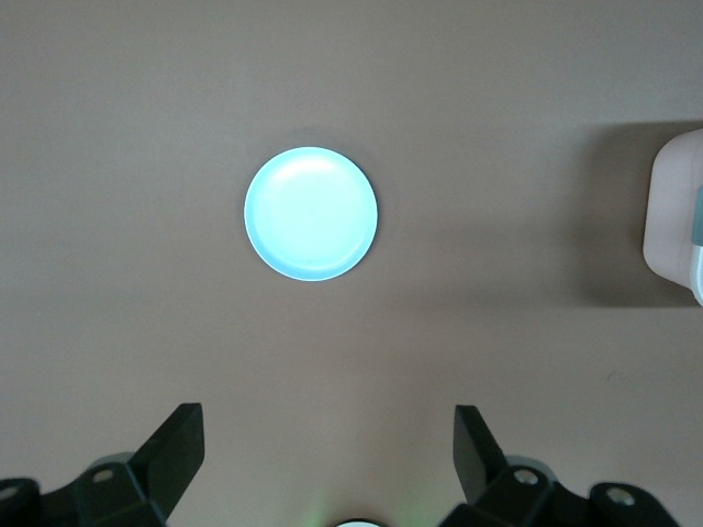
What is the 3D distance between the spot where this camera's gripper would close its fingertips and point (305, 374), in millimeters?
511

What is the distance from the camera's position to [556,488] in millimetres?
106

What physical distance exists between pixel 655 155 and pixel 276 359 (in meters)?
0.610

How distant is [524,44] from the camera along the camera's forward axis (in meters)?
0.549

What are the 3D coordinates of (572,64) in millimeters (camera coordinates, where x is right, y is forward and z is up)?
(285, 551, 267)

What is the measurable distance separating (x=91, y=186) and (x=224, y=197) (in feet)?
0.646

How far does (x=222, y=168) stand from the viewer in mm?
600

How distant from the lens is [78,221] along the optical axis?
62.6 cm

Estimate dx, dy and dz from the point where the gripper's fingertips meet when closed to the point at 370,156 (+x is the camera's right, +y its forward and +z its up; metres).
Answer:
(0.032, 0.423, 0.217)

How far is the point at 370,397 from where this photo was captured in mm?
664

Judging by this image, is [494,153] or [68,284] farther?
[68,284]

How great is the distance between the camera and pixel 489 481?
0.113 metres

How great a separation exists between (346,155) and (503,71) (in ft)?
0.767

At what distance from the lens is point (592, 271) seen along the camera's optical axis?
607 millimetres

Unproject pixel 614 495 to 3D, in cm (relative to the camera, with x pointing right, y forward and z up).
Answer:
(5.9, 9.6, -5.2)

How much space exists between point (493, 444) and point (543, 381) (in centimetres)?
59.0

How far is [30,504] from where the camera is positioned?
9.7 centimetres

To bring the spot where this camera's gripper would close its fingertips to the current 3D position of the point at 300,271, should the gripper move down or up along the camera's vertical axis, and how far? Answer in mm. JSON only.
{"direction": "up", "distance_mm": 57}

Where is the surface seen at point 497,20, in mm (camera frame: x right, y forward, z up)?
(183, 544, 320)

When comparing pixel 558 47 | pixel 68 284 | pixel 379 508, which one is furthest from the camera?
pixel 379 508

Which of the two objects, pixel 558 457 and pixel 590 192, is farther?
pixel 558 457

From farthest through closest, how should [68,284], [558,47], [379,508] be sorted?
[379,508]
[68,284]
[558,47]

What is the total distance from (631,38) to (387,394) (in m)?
0.590

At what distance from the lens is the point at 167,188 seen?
610mm

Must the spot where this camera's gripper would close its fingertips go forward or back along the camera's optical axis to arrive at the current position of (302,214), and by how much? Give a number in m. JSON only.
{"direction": "forward", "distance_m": 0.437}

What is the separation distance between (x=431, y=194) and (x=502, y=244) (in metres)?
0.125

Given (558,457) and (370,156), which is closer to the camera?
(370,156)
